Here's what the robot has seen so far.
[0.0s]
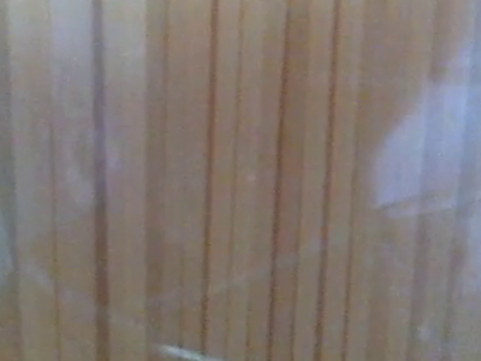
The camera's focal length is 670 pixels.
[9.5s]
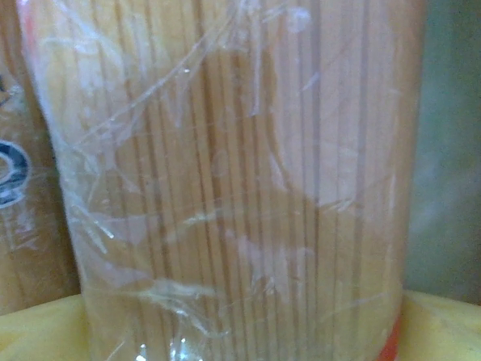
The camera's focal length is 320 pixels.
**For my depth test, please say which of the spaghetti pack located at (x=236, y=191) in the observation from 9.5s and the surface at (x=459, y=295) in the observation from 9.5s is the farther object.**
surface at (x=459, y=295) in the observation from 9.5s

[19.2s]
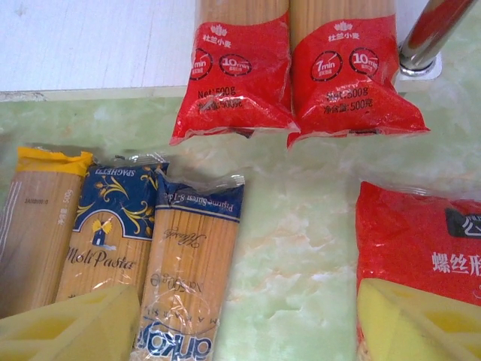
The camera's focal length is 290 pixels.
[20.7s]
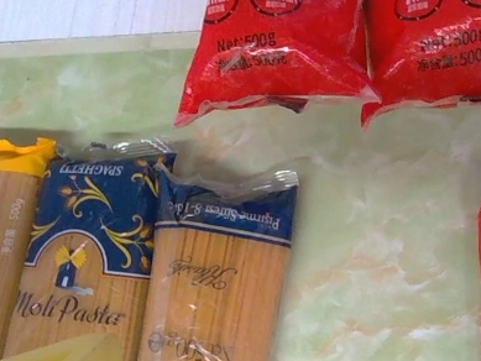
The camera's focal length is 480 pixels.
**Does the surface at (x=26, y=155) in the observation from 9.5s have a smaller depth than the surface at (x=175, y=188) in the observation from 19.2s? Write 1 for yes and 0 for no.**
1

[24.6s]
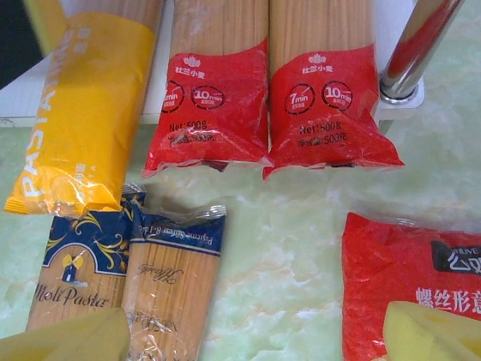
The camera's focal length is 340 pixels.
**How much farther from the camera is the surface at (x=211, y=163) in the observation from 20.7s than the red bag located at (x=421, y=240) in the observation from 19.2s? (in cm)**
9.0

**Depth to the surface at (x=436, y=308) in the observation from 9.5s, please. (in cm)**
7.4

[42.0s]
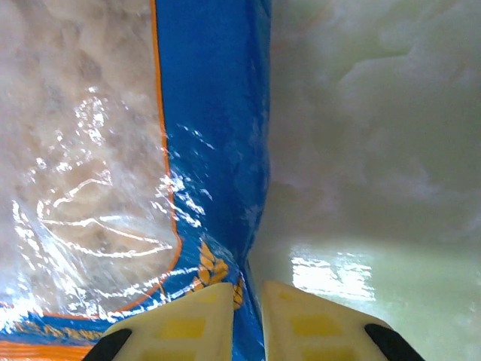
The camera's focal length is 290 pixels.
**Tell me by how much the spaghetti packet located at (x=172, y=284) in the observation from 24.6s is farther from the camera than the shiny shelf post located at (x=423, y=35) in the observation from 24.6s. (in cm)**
7.5

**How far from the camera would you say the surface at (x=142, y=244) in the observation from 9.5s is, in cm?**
6.7

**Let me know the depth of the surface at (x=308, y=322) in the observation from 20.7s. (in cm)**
26.0

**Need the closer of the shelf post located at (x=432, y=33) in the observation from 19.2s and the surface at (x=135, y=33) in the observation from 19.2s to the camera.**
shelf post located at (x=432, y=33) in the observation from 19.2s

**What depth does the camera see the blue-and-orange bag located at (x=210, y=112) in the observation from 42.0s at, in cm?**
11.8

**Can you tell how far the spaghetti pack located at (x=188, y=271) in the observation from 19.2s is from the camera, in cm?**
23.1

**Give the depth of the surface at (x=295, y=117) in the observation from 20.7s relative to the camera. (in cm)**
29.2

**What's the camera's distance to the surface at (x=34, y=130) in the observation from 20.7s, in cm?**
33.7

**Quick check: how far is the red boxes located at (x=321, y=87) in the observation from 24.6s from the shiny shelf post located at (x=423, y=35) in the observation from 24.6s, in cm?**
6.0

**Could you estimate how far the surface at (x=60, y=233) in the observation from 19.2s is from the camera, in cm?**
26.0

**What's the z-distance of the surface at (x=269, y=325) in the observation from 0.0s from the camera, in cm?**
7.0

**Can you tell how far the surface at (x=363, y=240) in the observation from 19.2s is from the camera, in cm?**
22.7

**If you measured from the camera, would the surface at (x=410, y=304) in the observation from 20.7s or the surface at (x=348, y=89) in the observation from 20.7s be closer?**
surface at (x=348, y=89) in the observation from 20.7s

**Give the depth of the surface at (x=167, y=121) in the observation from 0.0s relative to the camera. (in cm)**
6.4

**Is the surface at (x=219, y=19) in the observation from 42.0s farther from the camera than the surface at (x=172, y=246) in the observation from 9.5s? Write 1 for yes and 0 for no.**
1

